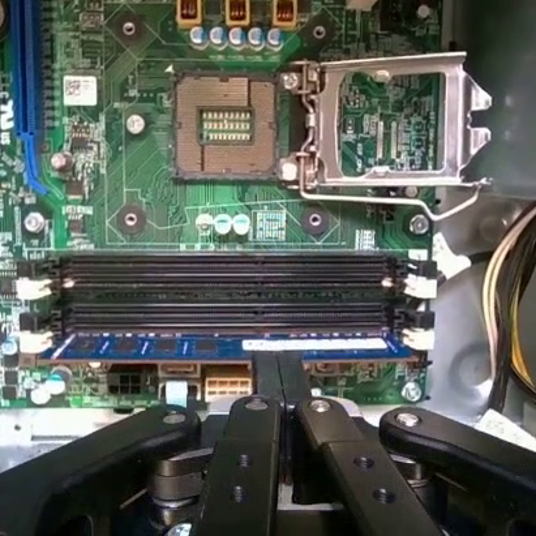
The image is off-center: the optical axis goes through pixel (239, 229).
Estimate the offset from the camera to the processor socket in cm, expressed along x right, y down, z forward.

(-0.5, -4.1, 20.5)

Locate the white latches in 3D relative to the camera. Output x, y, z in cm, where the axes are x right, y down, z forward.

(7.0, 4.1, 19.9)

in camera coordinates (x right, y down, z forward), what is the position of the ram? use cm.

(-0.5, 4.5, 19.9)

